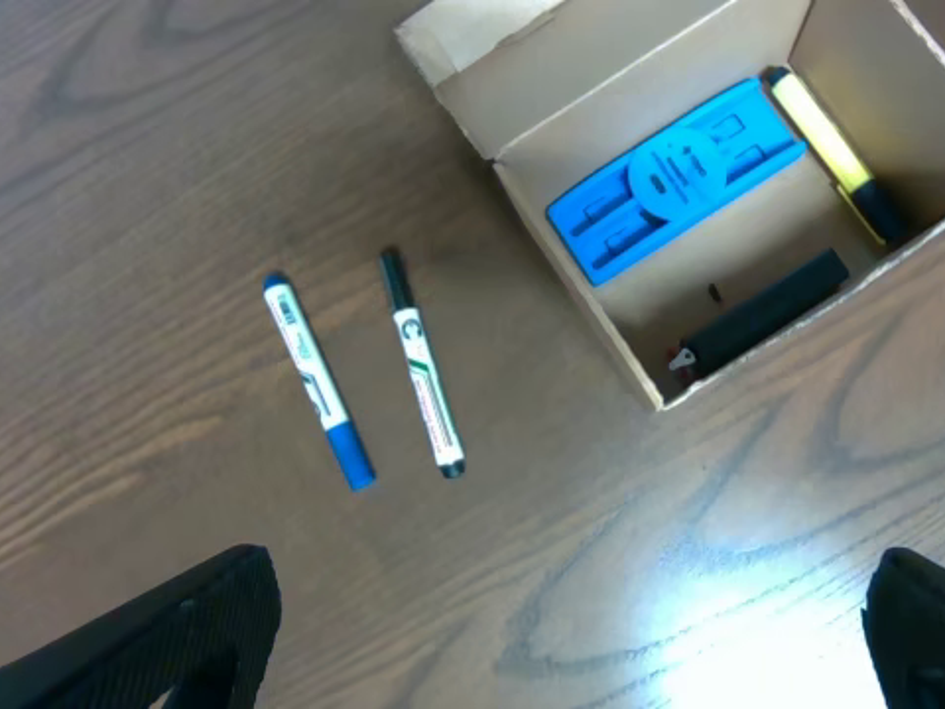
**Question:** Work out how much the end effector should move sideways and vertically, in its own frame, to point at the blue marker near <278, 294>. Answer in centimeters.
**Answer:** 17.2 left and 6.3 down

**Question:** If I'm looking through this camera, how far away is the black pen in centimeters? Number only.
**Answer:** 36.7

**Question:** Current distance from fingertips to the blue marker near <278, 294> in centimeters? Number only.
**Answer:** 34.0

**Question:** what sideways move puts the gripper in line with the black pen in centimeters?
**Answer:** 8.1 left

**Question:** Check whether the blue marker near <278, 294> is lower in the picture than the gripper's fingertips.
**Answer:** no

